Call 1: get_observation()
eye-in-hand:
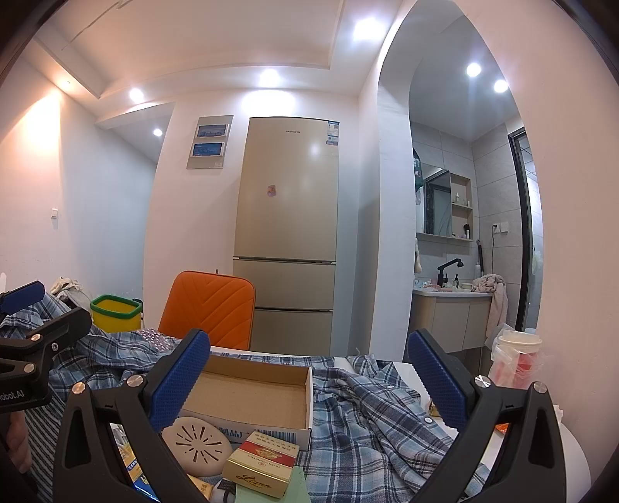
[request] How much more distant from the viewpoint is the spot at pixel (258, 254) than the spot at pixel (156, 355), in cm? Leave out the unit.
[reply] 77.7
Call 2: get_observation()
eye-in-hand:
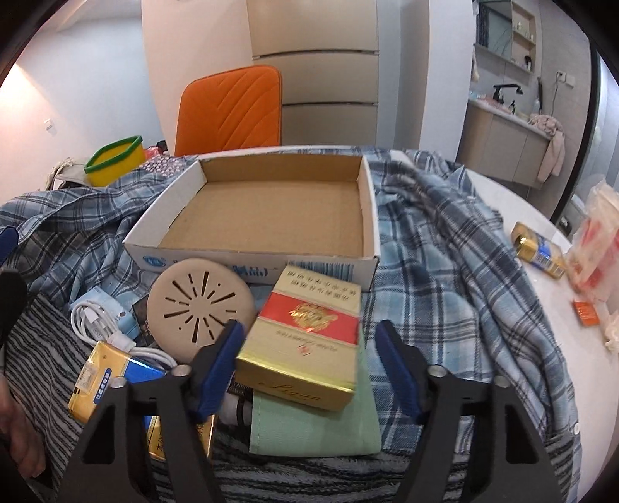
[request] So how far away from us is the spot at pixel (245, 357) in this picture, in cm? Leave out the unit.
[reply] 9.7
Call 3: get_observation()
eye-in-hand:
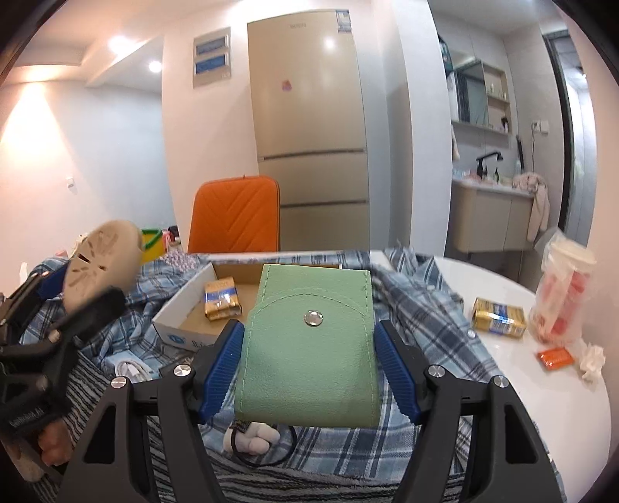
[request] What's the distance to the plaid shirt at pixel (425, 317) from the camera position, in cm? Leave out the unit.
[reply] 26.1
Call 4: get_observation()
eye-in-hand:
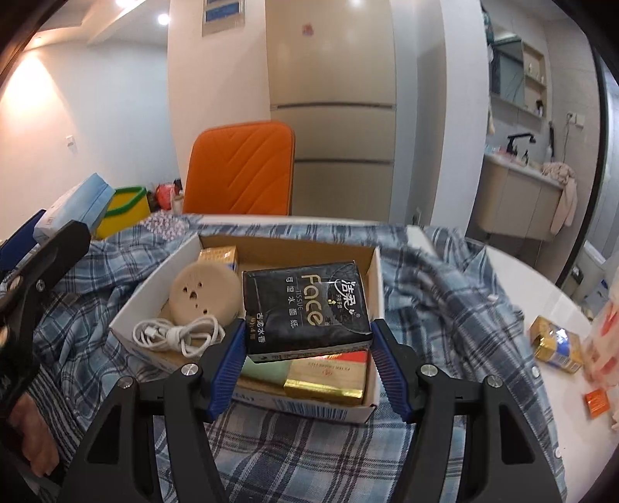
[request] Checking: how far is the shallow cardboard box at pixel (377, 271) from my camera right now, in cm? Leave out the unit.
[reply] 22.8
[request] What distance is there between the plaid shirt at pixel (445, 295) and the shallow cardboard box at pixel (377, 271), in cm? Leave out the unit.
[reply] 7.7
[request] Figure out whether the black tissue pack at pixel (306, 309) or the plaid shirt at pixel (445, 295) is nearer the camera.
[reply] black tissue pack
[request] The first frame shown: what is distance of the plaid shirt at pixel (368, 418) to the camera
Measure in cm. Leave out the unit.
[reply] 29.0
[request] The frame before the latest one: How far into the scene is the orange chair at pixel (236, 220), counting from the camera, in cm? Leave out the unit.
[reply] 64.1
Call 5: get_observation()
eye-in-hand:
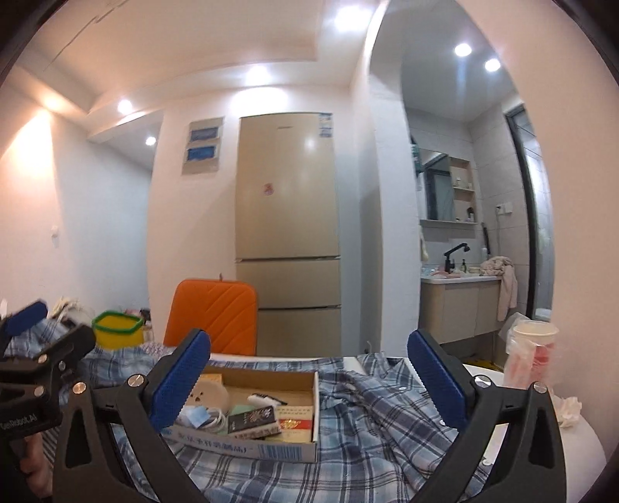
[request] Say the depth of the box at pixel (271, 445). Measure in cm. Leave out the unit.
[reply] 20.4
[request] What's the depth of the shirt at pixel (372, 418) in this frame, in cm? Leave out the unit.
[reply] 28.8
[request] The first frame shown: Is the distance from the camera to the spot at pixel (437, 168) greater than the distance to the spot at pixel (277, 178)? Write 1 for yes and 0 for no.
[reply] 1
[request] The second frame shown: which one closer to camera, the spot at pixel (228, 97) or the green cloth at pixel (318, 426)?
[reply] green cloth at pixel (318, 426)
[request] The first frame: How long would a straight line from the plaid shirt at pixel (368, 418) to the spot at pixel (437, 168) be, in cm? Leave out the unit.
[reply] 212.9
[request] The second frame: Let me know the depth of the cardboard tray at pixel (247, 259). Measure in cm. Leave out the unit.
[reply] 17.7
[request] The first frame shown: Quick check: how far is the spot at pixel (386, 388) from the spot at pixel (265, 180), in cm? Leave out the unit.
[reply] 112.2
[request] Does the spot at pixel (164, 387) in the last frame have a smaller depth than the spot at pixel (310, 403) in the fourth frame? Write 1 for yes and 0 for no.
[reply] 1
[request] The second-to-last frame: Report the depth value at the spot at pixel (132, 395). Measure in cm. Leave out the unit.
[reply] 5.4
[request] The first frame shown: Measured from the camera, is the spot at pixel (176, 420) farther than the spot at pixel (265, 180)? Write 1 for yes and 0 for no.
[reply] 0
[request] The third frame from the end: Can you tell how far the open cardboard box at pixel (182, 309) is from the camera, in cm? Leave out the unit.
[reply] 33.4
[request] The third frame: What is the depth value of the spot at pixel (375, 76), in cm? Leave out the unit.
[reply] 123.5
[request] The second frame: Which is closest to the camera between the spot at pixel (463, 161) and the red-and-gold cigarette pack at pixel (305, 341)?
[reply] red-and-gold cigarette pack at pixel (305, 341)
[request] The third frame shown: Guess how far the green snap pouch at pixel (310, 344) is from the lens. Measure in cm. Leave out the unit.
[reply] 11.6
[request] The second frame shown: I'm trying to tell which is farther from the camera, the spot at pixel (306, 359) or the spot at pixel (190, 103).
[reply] spot at pixel (190, 103)
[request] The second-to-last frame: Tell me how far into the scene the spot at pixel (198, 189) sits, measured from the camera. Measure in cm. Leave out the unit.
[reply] 57.1
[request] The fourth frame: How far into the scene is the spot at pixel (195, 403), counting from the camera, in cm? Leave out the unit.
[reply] 6.2
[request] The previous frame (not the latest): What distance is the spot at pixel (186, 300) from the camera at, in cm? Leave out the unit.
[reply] 22.0
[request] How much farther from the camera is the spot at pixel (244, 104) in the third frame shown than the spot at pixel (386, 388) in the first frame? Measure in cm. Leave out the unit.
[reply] 100.8
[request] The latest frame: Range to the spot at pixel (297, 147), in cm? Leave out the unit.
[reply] 117.2
